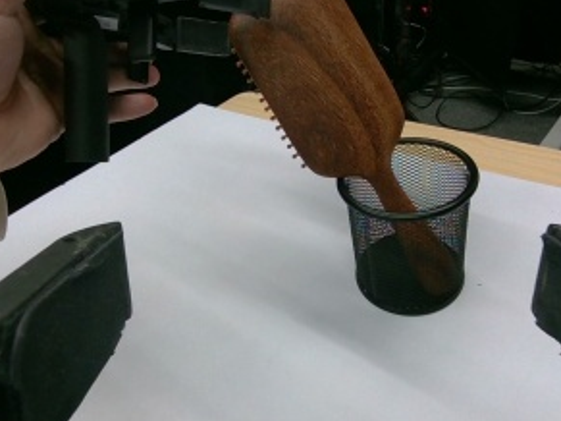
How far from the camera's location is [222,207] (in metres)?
0.454

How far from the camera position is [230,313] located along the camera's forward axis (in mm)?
339

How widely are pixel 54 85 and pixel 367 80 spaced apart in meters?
0.191

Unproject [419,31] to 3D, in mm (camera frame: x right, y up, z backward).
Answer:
(640, 822, -1904)

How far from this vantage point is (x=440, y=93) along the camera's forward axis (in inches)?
73.59

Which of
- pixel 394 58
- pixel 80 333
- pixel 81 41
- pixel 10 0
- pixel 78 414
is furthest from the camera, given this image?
pixel 394 58

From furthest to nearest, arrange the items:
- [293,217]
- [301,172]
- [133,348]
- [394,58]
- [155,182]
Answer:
[394,58] > [155,182] > [301,172] > [293,217] > [133,348]

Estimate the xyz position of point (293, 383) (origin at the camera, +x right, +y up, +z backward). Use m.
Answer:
(0.009, -0.116, -0.281)

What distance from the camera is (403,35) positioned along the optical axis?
1.808m

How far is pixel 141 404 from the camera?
0.959ft

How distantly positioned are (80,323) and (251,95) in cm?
67.9

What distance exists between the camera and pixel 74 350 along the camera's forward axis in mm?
69

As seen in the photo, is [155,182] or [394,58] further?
[394,58]

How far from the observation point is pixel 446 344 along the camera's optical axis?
0.278 metres

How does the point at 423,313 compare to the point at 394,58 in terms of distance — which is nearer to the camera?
the point at 423,313

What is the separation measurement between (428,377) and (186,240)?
0.850 ft

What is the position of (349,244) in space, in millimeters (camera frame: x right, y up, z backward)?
(62, -30, -371)

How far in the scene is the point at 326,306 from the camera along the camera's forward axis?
0.325m

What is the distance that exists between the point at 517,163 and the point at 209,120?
41.4cm

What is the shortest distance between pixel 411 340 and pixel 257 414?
114mm

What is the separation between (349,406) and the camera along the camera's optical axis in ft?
0.856

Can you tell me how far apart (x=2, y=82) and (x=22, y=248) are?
0.309 meters

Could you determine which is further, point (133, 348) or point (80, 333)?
point (133, 348)
